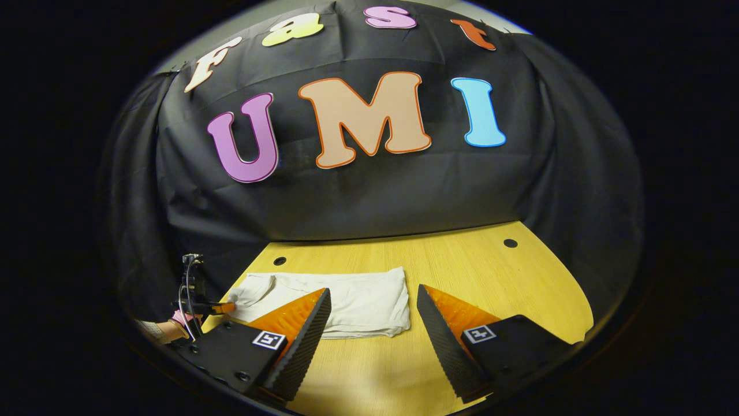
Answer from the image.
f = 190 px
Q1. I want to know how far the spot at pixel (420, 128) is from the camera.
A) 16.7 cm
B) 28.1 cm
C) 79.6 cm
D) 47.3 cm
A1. D)

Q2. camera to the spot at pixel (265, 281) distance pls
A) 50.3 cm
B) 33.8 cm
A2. A)

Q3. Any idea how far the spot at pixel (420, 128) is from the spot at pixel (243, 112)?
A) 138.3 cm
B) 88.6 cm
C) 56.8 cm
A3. C)

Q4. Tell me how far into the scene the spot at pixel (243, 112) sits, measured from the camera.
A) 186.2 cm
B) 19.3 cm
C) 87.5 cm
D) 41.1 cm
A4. D)

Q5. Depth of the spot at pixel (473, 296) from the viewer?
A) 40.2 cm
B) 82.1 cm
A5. A)

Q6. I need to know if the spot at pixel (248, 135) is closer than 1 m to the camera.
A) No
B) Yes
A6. B)

